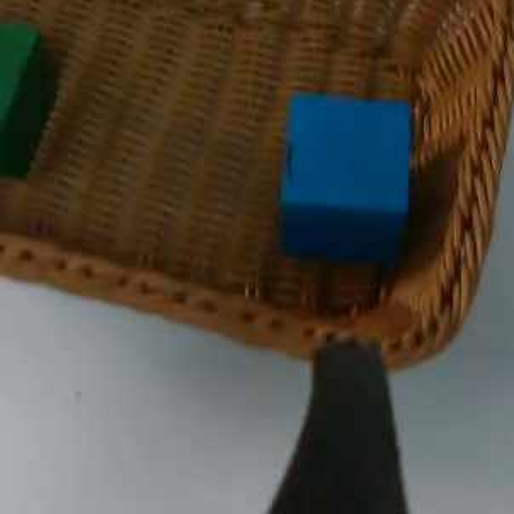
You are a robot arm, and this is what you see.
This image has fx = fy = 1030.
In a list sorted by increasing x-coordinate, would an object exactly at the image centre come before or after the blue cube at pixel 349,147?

before

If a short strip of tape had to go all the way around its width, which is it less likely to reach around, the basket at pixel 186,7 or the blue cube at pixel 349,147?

the basket

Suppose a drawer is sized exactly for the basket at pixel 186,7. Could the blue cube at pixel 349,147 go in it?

yes

